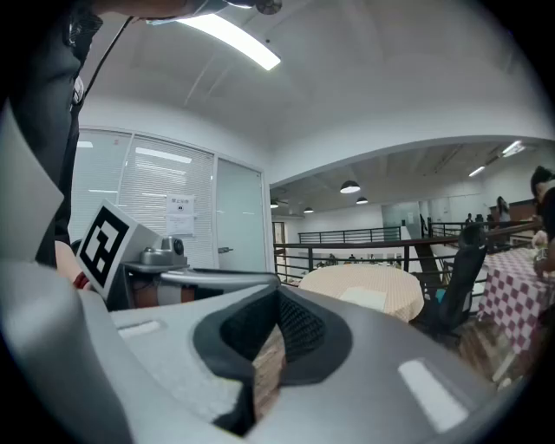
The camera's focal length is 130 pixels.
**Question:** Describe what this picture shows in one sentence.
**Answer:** A wide-angle view from a gray gripper shows an indoor space with a black-and-white square marker, windows with blinds, a round table, a checkered tablecloth and dark railings.

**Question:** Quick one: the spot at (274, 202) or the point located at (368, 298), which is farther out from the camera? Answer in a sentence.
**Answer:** Of the point located at (368, 298) and the spot at (274, 202), the more distant from the viewpoint is the spot at (274, 202).

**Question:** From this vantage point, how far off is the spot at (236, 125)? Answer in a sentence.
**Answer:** Seen from the camera, the spot at (236, 125) lies at a depth of 2.06 m.

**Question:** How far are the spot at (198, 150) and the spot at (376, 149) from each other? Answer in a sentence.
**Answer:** In the real scene, the spot at (198, 150) and the spot at (376, 149) are separated by 2.49 m, point to point.

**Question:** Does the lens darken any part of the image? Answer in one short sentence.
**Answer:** Yes, the corners of the image are dark.

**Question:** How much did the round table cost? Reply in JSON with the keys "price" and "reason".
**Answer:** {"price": null, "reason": "The photo can't show what the table cost."}

